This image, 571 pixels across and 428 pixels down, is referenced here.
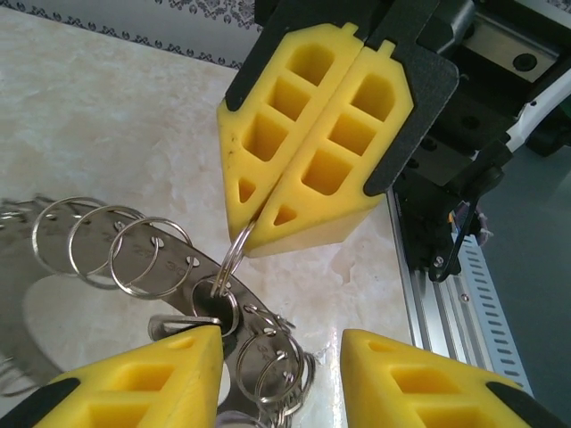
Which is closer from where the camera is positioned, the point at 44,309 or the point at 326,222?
the point at 326,222

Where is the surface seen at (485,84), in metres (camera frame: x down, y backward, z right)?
(-0.044, -0.115, 0.069)

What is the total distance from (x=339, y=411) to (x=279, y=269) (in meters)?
0.145

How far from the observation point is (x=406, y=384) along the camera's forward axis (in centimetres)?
7.2

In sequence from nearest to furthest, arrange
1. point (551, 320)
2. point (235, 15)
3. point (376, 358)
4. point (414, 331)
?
point (376, 358), point (414, 331), point (551, 320), point (235, 15)

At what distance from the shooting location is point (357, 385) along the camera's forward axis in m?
0.077

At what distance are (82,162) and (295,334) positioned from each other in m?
0.305

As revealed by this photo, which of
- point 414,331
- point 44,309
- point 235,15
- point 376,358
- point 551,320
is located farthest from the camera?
point 235,15

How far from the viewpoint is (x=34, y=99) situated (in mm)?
442

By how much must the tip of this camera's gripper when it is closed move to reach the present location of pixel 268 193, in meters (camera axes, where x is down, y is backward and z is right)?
(-0.040, 0.002, -0.004)

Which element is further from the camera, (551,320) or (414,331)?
(551,320)

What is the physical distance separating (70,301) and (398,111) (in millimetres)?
321

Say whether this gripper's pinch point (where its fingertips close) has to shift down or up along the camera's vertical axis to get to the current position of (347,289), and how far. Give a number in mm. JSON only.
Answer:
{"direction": "down", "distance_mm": 45}

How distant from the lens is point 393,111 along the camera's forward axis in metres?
0.089

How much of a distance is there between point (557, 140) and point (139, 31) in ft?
2.643

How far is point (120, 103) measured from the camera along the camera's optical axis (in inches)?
18.76

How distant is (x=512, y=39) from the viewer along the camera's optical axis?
10.0 cm

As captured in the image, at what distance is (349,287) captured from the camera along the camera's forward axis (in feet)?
1.269

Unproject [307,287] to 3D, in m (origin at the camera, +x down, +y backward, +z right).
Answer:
(0.075, -0.374, 0.030)

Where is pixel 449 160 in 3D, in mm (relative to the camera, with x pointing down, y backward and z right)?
(-22, -136, 66)

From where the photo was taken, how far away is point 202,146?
46.5 centimetres

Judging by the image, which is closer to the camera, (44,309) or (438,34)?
(438,34)

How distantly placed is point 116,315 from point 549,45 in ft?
1.093

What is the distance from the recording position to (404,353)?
7.5cm

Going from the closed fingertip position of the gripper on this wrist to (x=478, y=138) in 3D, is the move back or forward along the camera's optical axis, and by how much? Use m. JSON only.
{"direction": "forward", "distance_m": 0.032}

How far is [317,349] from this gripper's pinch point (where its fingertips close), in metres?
0.261

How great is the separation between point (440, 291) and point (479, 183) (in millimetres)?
133
